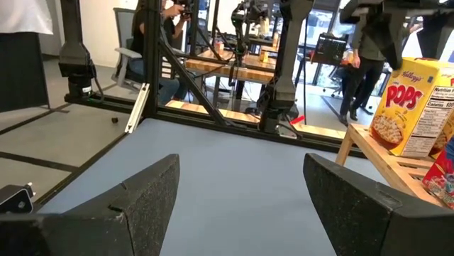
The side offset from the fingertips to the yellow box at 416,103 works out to 23 cm right.
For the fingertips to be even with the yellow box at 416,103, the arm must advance 18 cm.
